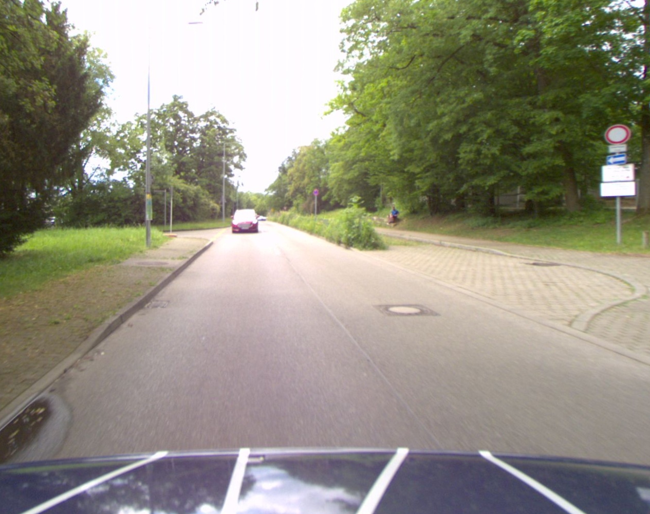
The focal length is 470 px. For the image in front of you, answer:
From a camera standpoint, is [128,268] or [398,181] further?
[398,181]

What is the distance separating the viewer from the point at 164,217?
38.3 m

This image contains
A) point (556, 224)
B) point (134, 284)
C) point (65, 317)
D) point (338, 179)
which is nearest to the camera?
point (65, 317)

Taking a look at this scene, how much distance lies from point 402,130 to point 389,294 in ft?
47.2

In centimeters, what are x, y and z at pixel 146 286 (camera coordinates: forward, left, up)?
(922, 372, -61)

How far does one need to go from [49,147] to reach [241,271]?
21.4 feet

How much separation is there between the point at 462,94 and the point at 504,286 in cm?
1336

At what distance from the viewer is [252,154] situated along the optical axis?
2836 inches

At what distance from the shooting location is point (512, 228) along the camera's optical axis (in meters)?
23.1

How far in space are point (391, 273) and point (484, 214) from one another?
15.3m

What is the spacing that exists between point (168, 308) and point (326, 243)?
15.7 metres

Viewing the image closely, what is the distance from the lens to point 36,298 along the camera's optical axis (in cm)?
732

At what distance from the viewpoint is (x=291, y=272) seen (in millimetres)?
12807

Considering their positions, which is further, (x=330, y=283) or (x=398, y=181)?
(x=398, y=181)

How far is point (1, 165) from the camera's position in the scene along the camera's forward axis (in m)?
11.0

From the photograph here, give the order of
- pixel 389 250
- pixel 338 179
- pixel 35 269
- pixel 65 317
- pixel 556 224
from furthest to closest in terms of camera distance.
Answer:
1. pixel 338 179
2. pixel 556 224
3. pixel 389 250
4. pixel 35 269
5. pixel 65 317

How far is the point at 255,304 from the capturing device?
27.9 feet

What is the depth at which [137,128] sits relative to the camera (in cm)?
4135

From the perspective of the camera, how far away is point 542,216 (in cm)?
2409

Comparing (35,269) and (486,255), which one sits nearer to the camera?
(35,269)

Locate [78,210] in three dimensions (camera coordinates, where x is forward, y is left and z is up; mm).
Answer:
(36665, 21098, 3872)

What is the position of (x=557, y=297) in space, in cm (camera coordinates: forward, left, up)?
(966, -415, -69)

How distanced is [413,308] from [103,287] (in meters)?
5.89
